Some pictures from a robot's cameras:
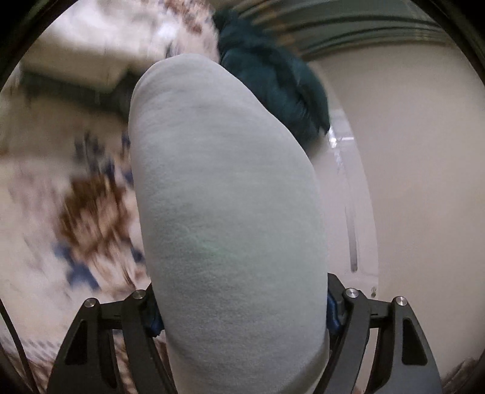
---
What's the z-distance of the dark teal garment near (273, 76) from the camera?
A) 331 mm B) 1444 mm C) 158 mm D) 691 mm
D)
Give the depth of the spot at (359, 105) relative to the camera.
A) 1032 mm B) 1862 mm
A)
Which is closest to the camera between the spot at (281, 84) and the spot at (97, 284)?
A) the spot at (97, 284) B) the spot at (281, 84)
A)
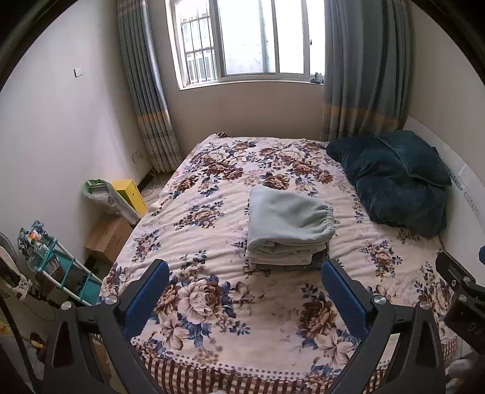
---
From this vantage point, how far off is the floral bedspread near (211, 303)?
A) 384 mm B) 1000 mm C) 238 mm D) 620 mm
D)
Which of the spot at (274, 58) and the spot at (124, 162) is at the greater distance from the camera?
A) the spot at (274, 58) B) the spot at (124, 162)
B)
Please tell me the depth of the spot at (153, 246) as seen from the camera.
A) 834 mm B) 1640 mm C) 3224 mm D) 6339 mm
A)
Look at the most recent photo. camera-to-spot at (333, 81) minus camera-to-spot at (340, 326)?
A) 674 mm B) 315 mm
A)
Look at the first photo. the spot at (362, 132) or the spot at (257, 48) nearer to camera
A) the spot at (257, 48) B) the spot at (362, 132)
A)
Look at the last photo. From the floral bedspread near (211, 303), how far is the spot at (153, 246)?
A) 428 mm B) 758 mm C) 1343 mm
A)
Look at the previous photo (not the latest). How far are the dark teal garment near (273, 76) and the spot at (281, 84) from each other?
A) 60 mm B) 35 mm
A)
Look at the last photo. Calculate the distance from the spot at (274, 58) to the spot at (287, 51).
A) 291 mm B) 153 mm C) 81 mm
B)
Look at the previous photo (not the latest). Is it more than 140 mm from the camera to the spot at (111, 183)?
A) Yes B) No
A)
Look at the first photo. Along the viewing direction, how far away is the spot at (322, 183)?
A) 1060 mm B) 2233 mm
A)
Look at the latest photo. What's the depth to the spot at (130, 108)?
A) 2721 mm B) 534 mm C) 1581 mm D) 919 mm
C)
